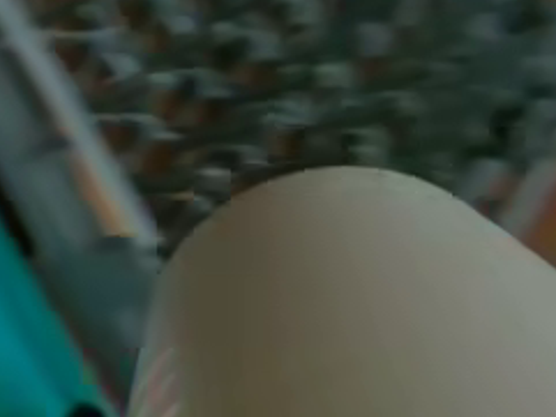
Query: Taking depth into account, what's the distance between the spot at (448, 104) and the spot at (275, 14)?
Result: About 16.1 cm, straight-line.
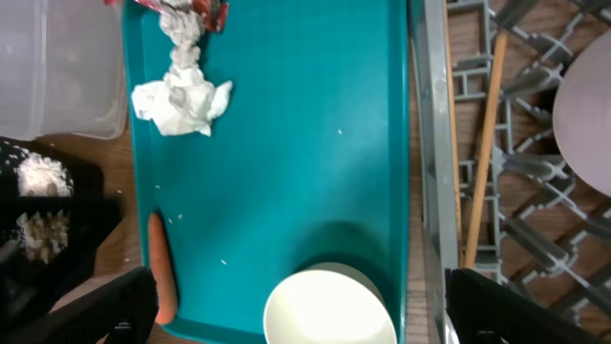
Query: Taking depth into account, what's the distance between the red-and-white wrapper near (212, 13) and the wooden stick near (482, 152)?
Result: About 27.7 cm, straight-line.
